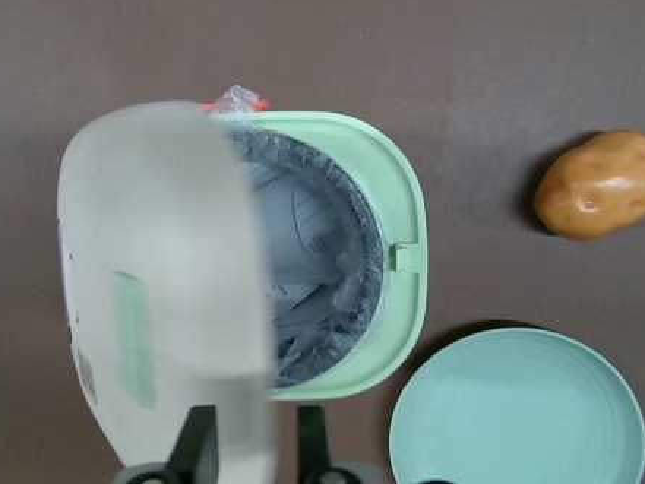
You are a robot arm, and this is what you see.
[INFO] depth reading for the spot at <593, 449>: 473 millimeters
[INFO] depth reading for the spot at <318, 230>: 299 millimeters
[INFO] depth reading for the spot at <120, 394>: 214 millimeters
